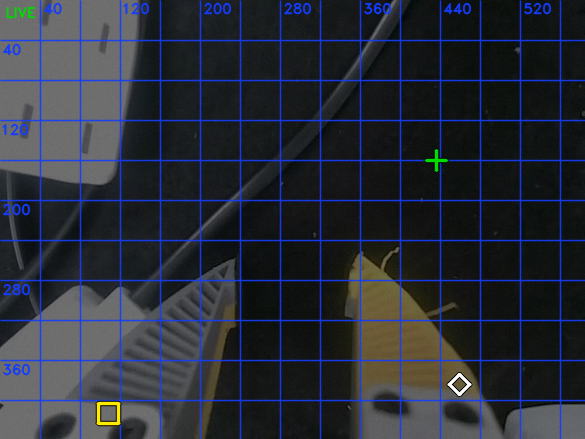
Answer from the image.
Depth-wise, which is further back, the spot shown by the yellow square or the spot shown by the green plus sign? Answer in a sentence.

The farther one is the spot shown by the green plus sign.

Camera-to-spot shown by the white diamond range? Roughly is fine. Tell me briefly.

Roughly 80 millimetres from the viewpoint.

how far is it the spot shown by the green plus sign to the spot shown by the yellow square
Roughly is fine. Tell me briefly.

About 105 millimetres.

